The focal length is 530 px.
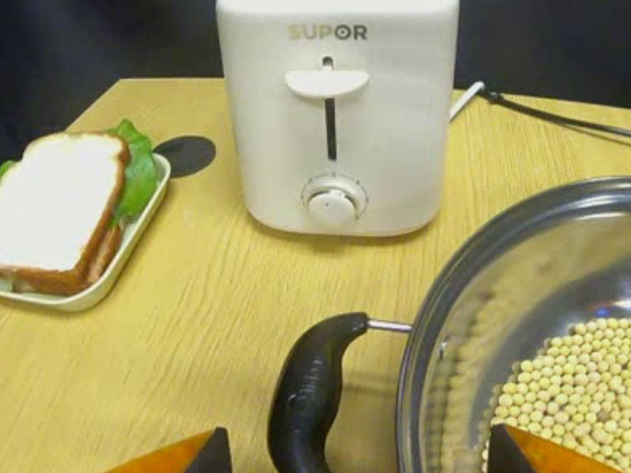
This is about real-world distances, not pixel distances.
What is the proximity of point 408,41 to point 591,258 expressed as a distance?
15.0 cm

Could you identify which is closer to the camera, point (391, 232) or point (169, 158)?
point (391, 232)

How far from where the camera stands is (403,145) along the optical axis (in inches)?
9.90

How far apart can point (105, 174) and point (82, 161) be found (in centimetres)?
2.6

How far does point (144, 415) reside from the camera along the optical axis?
220mm

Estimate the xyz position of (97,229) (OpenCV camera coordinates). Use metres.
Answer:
(-0.123, -0.004, 0.273)

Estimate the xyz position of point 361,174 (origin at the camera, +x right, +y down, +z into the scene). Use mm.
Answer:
(23, -36, 263)

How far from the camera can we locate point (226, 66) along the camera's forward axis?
240mm

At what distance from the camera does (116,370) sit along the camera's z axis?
0.240m

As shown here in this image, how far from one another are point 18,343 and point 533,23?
1.879 feet

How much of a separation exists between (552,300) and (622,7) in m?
0.450

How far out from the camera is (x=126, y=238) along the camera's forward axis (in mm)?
299

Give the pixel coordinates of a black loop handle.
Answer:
[309, 406]

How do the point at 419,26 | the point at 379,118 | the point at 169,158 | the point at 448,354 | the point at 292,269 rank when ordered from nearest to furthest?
the point at 448,354
the point at 419,26
the point at 379,118
the point at 292,269
the point at 169,158

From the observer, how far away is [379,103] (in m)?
0.233

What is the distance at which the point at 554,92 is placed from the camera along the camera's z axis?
53.5 cm

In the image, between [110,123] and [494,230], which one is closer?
[494,230]

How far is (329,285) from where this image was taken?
0.279m

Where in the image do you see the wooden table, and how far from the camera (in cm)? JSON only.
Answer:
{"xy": [57, 393], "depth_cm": 22.9}
